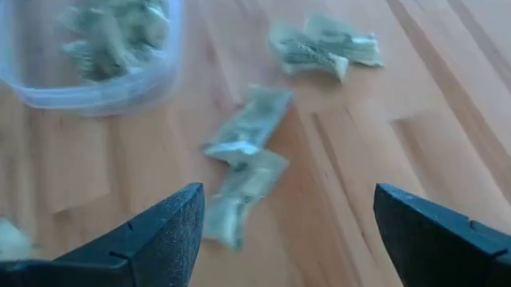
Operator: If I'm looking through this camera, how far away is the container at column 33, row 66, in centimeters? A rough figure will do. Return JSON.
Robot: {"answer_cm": 21}
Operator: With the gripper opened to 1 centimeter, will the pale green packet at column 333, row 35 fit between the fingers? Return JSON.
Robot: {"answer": false}
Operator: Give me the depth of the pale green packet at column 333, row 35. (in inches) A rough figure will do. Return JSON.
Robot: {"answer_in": 8}
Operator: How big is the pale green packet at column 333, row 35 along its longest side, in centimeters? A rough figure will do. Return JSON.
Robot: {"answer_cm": 6}
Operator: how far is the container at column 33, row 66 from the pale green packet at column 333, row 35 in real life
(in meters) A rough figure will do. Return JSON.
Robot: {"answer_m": 0.21}
